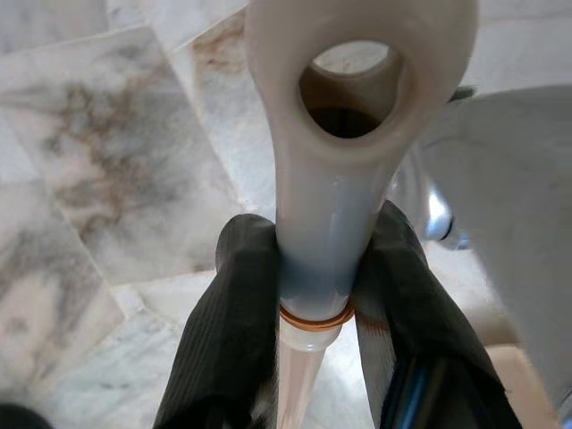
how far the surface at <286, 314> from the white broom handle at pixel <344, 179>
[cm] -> approximately 4.9cm
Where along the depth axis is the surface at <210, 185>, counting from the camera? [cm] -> approximately 65.6cm
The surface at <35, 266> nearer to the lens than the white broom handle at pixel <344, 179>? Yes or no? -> no
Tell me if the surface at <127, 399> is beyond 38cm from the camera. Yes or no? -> yes
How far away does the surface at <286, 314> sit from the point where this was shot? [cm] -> approximately 9.7cm
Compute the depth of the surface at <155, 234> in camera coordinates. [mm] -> approximately 688mm
